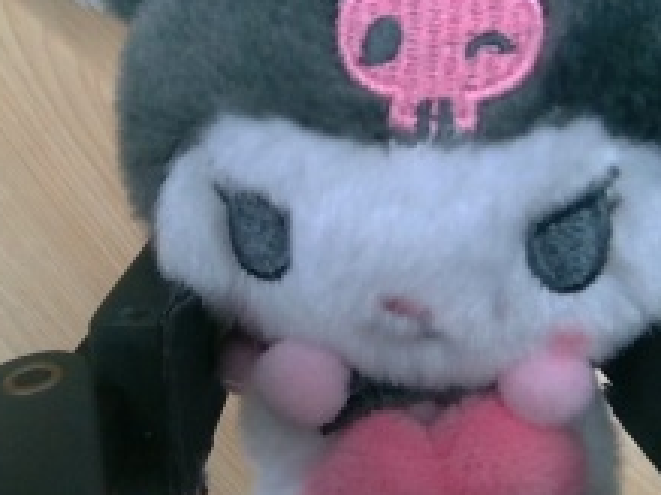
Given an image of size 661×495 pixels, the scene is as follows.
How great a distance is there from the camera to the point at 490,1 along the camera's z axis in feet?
0.19

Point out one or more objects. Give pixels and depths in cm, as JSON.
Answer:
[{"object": "plush toy", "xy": [424, 215], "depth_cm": 6.4}]

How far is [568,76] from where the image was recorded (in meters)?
0.06

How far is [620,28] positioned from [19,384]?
7.0cm

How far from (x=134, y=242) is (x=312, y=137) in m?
0.22

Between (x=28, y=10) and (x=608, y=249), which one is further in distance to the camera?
(x=28, y=10)

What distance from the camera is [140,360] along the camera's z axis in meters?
0.07

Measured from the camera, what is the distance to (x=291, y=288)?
0.07 meters

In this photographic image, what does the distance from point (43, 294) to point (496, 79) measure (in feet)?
0.83

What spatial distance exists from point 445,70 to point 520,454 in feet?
0.14

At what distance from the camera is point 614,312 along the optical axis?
7.1 centimetres

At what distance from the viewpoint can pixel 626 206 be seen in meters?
0.07

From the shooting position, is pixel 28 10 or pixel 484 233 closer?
pixel 484 233

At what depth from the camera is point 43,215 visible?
274mm

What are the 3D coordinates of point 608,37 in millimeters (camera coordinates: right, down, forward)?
(26, -19, 59)

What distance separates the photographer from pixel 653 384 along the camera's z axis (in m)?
0.08

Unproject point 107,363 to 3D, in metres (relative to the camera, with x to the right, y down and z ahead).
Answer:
(-0.024, 0.013, 0.073)
